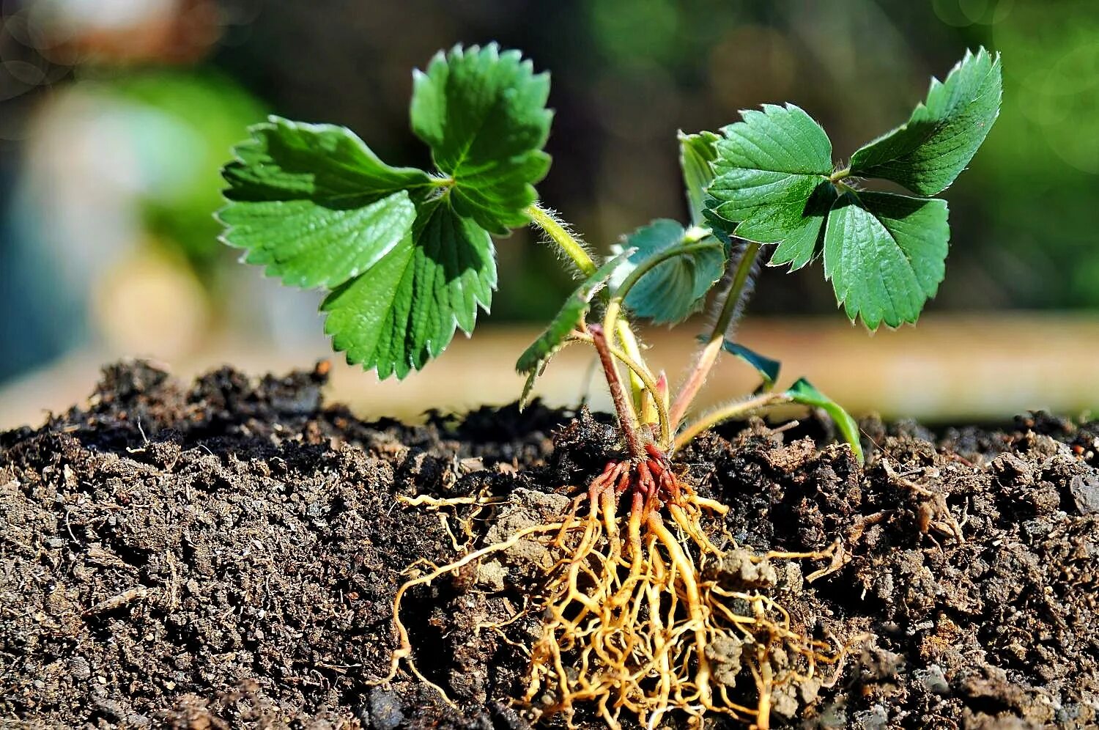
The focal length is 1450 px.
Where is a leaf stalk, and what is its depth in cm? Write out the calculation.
Location: (714, 334)
Edges: (672, 426), (756, 244)
Size in the image = sqrt((756 - 672)**2 + (426 - 244)**2) = 200 px
Physical size ~ 4.3 cm
Distance from the camera = focal length * physical size / size in the image = 1450 * 4.3 / 200 = 31.2 cm
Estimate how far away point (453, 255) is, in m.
0.29
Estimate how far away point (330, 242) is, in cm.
28.6
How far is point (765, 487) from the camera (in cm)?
29.2
